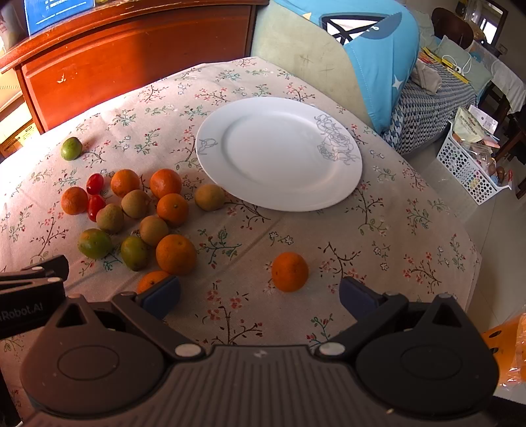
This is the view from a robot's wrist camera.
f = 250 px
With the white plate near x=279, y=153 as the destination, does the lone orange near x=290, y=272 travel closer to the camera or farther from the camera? Farther.
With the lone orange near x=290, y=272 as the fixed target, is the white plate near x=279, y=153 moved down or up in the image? Down.
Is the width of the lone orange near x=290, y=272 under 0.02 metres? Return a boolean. False
